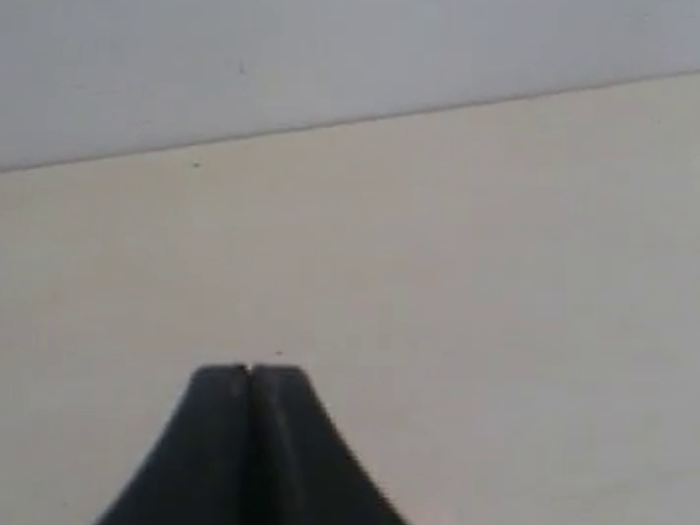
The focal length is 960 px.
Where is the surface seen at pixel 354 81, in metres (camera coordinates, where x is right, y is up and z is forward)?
(0.003, 0.087, 0.462)

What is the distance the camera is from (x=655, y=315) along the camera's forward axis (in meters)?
0.435

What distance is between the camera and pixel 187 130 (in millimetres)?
452

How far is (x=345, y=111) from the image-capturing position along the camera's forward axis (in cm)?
47.7

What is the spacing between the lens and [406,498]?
14.37 inches

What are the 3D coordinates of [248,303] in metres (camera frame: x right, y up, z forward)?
(-0.042, -0.017, 0.405)

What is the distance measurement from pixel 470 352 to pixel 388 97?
0.141 meters

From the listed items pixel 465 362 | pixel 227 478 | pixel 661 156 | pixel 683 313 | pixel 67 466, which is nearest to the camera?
pixel 227 478

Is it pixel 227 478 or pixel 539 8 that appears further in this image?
pixel 539 8

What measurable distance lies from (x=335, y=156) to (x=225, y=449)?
37.6 centimetres

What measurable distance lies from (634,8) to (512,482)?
0.245m

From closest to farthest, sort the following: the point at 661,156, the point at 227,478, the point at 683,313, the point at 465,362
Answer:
the point at 227,478
the point at 465,362
the point at 683,313
the point at 661,156

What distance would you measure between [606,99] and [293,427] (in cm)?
45.2

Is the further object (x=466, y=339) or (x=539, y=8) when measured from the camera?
(x=539, y=8)

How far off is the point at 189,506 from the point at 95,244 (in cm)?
34.2

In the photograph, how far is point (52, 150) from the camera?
433 mm

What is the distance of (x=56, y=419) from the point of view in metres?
0.360

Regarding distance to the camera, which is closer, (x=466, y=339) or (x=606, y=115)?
(x=466, y=339)

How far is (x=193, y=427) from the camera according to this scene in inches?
3.87

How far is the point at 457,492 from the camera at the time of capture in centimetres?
36.9

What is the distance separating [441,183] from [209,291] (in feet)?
0.419

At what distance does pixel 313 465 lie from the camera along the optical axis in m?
0.093

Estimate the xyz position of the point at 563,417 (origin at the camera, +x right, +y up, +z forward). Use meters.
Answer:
(0.082, -0.060, 0.396)
